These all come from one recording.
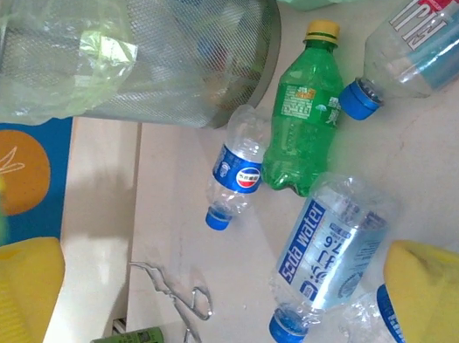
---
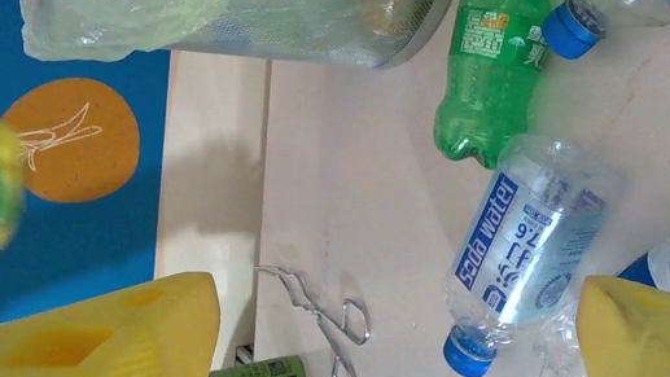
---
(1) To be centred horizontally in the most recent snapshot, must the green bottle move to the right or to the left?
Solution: Left.
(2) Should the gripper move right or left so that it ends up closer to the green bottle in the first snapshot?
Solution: Right.
